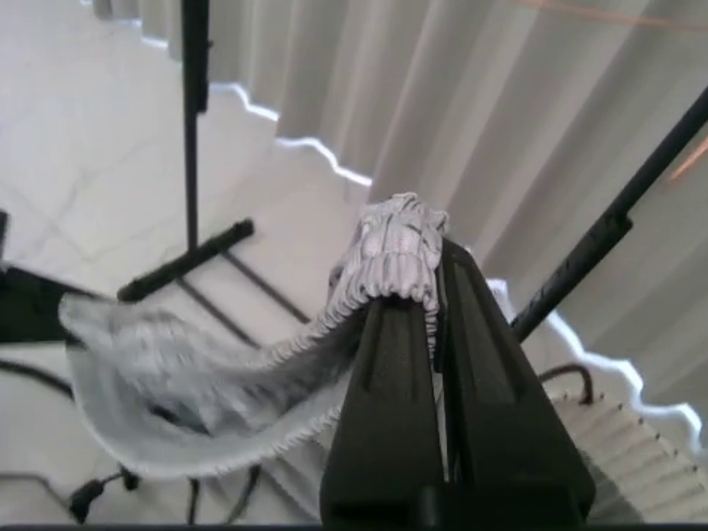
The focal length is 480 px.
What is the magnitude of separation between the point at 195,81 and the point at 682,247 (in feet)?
3.74

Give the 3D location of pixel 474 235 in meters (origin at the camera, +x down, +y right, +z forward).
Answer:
(-0.093, 0.372, 1.457)

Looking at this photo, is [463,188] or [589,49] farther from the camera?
[463,188]

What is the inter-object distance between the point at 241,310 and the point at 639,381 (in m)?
1.13

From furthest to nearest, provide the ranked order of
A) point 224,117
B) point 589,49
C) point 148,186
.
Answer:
point 224,117
point 148,186
point 589,49

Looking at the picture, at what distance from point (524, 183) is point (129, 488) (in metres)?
1.13

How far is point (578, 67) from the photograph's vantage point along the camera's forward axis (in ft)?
3.45

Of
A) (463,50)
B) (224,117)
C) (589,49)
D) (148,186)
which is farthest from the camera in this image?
(224,117)

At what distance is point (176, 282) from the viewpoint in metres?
1.23

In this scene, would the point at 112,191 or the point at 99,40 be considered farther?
the point at 99,40

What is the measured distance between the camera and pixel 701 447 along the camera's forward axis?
124.3cm

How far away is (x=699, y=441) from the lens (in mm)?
1247

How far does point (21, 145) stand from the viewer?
1.42 metres

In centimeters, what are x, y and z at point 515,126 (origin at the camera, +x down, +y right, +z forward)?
(-36.1, 41.9, 121.2)

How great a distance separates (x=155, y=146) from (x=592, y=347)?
4.816 feet

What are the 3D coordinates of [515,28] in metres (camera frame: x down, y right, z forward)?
(-0.556, 0.380, 1.095)

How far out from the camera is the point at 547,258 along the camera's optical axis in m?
1.31

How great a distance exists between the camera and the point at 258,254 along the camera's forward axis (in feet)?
4.44

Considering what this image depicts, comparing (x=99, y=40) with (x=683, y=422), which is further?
(x=99, y=40)

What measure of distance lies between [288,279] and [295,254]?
3.83 inches

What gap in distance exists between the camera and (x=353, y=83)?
1468 mm

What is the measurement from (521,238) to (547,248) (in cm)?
7.8

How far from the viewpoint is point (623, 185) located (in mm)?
1093
